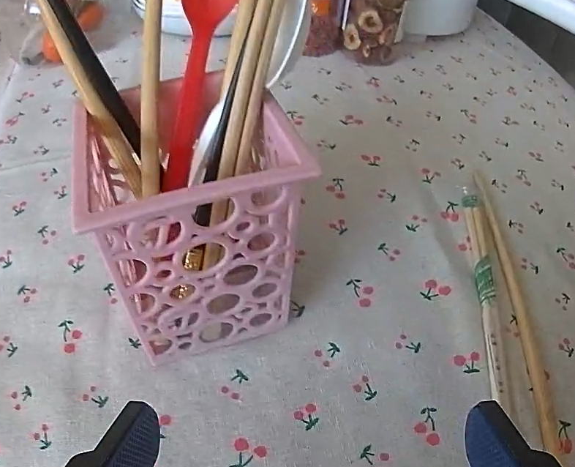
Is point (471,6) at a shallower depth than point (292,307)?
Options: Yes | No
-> No
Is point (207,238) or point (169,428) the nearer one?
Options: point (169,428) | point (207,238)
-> point (207,238)
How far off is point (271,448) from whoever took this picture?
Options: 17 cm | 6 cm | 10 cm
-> 17 cm
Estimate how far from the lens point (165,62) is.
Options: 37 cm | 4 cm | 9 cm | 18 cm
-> 37 cm
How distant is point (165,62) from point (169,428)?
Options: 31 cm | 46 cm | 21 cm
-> 31 cm
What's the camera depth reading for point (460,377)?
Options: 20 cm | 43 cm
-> 20 cm
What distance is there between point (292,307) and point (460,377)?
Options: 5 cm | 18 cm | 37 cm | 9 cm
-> 9 cm
